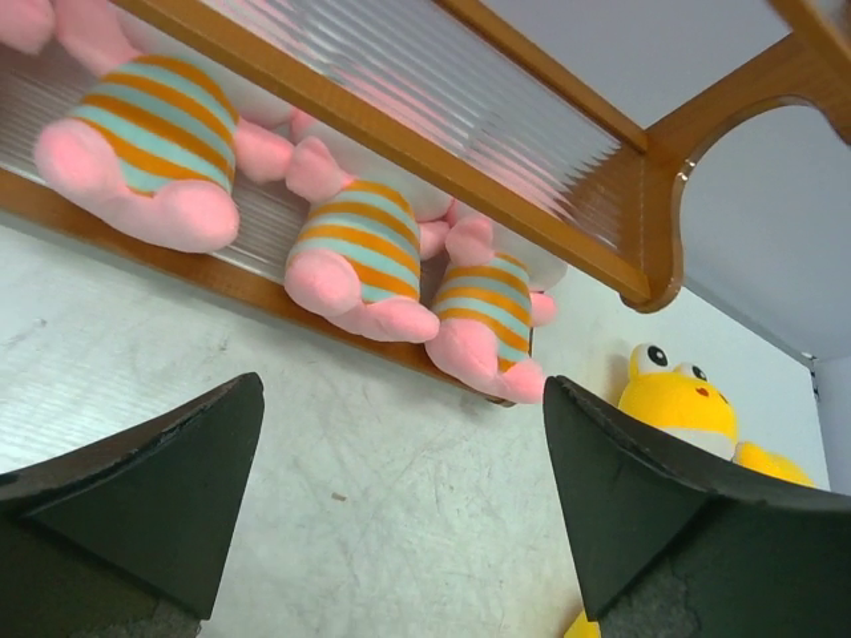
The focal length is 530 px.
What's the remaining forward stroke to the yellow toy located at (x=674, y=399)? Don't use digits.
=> sixteen centimetres
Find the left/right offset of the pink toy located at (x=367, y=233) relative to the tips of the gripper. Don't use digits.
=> left: three centimetres
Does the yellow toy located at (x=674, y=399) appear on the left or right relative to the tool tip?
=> right
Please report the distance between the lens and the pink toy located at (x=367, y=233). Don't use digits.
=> thirty centimetres
